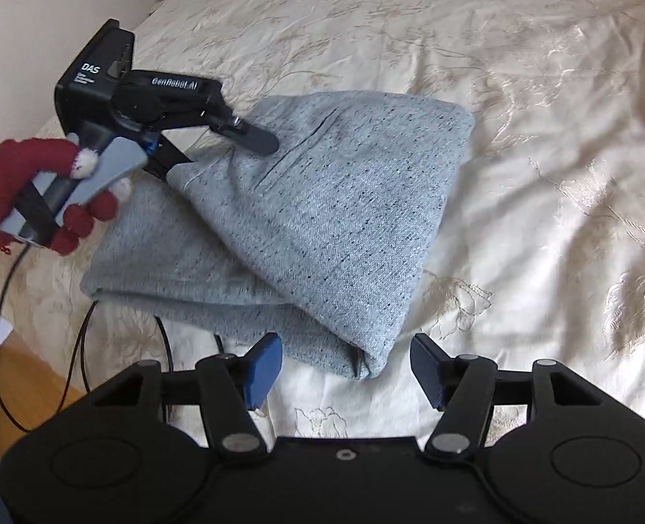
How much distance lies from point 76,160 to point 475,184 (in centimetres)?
30.5

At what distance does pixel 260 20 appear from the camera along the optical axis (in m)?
0.612

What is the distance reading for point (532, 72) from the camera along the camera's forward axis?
304 millimetres

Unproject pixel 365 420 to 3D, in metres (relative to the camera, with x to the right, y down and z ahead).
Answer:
(0.026, 0.102, 0.210)

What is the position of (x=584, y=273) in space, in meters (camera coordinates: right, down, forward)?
(0.176, 0.009, 0.192)

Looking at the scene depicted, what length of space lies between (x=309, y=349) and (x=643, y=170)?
0.314 meters

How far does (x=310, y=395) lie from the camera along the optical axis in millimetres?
230

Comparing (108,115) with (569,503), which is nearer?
(569,503)

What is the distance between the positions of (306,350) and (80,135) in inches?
9.14

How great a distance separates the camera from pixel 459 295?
222mm

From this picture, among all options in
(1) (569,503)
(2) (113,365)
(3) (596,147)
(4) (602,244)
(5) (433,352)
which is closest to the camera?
(1) (569,503)

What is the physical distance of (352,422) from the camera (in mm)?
212

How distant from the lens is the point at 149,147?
23.2 centimetres

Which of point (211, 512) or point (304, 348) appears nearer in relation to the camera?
point (211, 512)

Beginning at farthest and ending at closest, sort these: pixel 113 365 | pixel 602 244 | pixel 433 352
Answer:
pixel 113 365, pixel 602 244, pixel 433 352

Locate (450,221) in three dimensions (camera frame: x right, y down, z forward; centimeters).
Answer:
(9.6, -3.1, 25.4)

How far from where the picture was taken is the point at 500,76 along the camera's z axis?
1.042ft

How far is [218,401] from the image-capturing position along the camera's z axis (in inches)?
2.89

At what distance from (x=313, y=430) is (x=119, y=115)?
0.838 ft

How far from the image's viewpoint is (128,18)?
4.802 feet

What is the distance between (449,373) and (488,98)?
0.322m

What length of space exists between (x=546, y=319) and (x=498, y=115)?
209mm
